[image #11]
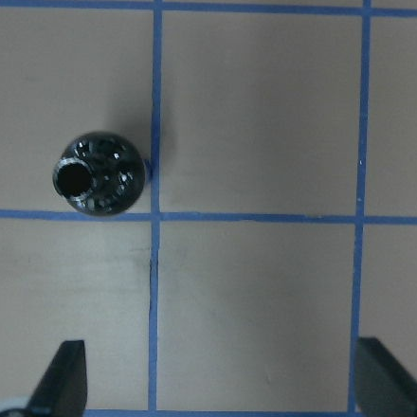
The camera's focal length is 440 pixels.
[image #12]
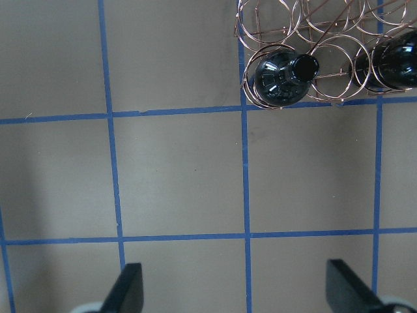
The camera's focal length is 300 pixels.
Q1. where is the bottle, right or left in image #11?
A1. left

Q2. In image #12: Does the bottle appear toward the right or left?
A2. right

